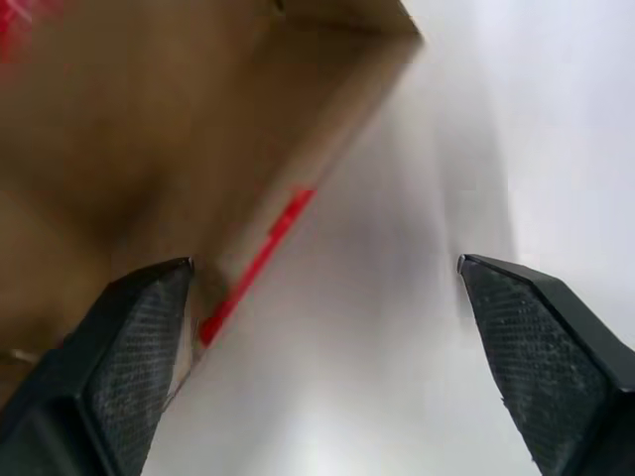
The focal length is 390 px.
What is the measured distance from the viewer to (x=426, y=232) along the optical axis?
110 millimetres

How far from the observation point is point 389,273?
109 mm

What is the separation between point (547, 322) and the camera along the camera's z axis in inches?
2.68

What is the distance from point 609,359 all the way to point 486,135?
0.07 metres

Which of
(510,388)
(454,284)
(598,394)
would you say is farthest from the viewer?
(454,284)

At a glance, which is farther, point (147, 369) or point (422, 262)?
point (422, 262)

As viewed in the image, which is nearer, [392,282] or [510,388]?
[510,388]

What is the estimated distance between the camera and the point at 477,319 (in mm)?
93

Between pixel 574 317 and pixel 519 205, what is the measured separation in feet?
0.17

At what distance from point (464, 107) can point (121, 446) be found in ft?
0.37

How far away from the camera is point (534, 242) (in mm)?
108

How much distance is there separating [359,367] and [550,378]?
0.05 m

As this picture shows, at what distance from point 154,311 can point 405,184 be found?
0.239ft

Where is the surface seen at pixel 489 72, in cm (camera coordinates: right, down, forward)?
(5.0, -4.6, 11.1)

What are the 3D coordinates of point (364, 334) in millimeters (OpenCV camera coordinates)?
(14, 27, 107)

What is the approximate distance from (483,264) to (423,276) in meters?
0.02

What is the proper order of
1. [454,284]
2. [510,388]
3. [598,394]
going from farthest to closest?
1. [454,284]
2. [510,388]
3. [598,394]

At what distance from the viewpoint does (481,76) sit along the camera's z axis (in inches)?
4.38

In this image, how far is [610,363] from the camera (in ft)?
0.19

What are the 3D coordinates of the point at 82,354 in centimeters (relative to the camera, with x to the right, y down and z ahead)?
(-3.4, 1.8, 5.8)

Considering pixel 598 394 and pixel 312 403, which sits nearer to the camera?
pixel 598 394

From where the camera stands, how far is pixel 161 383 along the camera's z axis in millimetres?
80

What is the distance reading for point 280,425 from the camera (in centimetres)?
10.5
